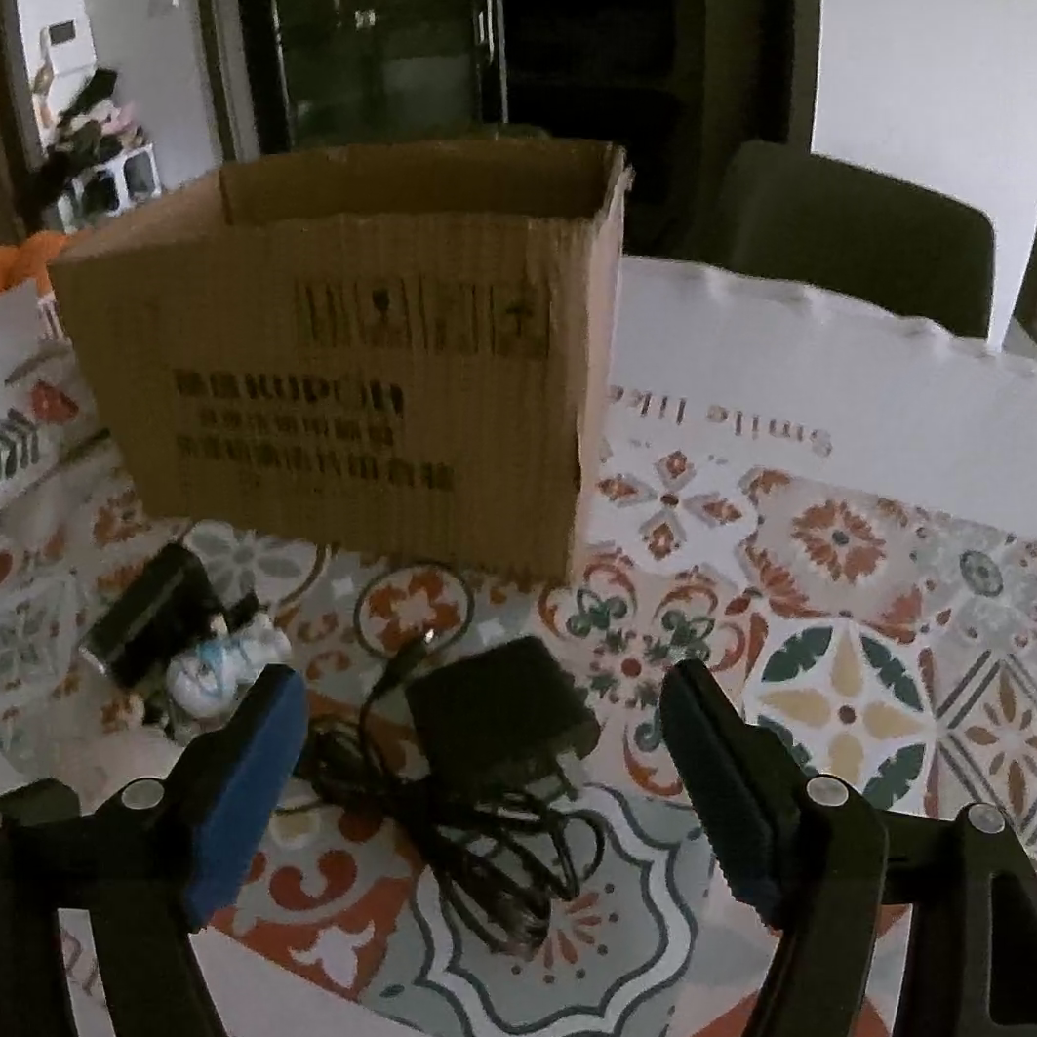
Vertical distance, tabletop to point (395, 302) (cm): 12.4
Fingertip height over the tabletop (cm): 8.2
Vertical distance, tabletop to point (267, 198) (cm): 12.6
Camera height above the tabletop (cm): 19.8
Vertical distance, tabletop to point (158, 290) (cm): 13.2
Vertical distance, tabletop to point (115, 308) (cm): 12.5
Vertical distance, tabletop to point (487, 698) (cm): 2.8
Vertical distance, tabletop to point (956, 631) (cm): 0.0
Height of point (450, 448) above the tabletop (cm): 6.9
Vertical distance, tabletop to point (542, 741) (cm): 2.9
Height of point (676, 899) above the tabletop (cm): 0.0
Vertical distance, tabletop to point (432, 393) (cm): 9.1
